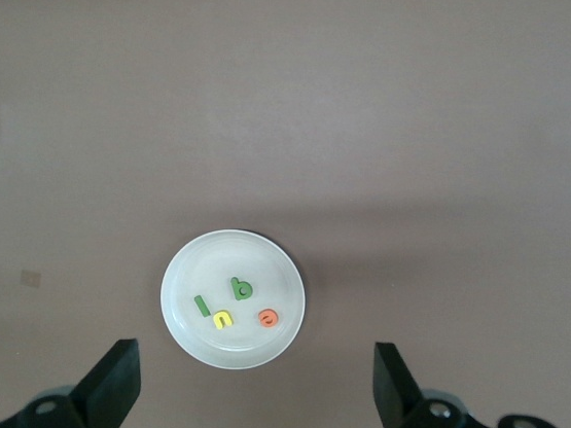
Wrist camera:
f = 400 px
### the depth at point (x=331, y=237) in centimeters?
55.0

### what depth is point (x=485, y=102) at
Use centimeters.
51.2

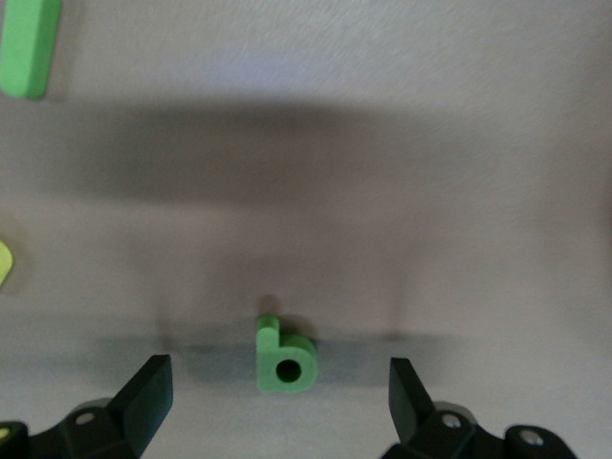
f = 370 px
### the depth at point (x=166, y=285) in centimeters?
13.9

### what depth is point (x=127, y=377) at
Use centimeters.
15.4

